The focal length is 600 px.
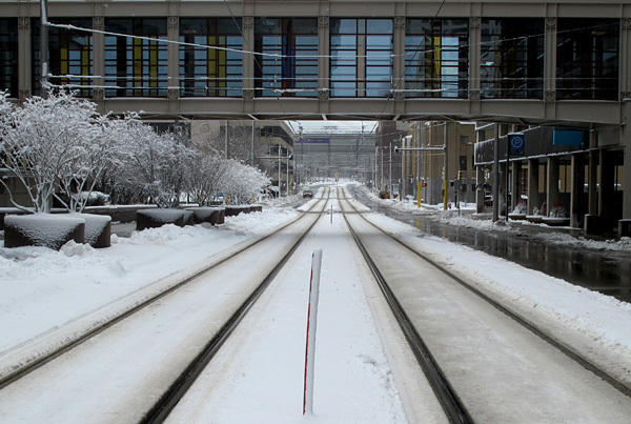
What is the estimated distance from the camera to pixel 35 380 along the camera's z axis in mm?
5902

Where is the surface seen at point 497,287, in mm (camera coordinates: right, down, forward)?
(3679, 1527, 12039)

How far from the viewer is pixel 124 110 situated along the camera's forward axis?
85.1 feet

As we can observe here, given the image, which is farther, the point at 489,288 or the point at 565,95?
the point at 565,95

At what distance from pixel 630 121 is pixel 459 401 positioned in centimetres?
2345

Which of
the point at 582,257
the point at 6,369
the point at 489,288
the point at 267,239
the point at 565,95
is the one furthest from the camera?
the point at 565,95

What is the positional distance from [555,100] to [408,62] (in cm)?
656

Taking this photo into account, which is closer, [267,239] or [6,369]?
[6,369]

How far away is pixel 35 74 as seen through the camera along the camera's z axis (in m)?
26.7

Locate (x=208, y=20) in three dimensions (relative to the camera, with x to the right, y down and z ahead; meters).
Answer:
(-4.84, -8.68, 27.08)

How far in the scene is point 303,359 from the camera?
6.71m

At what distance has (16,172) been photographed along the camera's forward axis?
17828mm

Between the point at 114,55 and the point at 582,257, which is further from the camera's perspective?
the point at 114,55

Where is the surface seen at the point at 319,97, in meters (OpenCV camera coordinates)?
(0.16, -4.93, 25.67)

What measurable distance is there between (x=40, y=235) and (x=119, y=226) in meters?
14.9

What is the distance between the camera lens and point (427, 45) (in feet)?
88.4

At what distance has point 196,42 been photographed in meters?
27.2

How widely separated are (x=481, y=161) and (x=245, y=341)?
4909cm

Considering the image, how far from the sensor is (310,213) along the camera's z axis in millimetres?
56250

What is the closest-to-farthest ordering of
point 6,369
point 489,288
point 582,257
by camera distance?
point 6,369, point 489,288, point 582,257

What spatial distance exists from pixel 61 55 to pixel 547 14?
21.7 m

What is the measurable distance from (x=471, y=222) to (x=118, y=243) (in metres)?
25.5

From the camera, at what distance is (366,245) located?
72.6 feet
